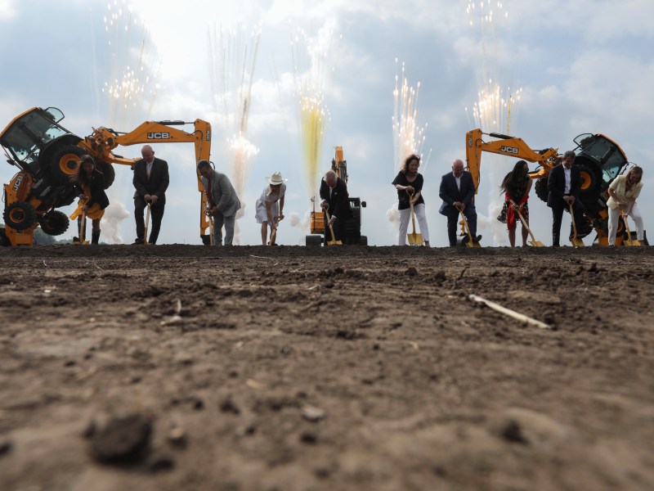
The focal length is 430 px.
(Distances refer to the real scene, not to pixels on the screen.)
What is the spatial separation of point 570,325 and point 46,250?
7.83 metres

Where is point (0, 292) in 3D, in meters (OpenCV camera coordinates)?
(-2.15, 0.31, 2.86)

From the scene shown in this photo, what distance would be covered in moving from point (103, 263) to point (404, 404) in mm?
5396

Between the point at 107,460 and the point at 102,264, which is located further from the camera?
the point at 102,264

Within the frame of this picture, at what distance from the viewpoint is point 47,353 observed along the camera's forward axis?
1705 millimetres

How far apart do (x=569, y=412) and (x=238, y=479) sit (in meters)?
0.96

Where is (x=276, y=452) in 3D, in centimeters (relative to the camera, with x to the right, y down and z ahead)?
(-12, 51, 107)

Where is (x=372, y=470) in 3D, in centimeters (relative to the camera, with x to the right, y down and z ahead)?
(11, 52, 101)

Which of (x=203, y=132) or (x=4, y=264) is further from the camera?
(x=203, y=132)

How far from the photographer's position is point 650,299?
2.92 m

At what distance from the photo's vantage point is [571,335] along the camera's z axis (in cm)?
210

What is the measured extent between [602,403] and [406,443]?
26.8 inches

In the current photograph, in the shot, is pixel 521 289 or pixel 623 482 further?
pixel 521 289

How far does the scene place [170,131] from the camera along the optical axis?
11.8 m

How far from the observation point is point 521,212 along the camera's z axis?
9.18 m

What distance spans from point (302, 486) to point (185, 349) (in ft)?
3.19

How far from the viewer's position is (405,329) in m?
2.14

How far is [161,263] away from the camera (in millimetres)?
5477

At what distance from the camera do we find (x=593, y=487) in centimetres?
95

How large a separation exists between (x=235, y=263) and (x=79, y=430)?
179 inches

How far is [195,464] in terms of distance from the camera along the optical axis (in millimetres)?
1014

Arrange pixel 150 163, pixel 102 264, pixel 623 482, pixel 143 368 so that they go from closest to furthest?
pixel 623 482
pixel 143 368
pixel 102 264
pixel 150 163

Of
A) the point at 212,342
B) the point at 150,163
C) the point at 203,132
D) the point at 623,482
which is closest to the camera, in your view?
the point at 623,482
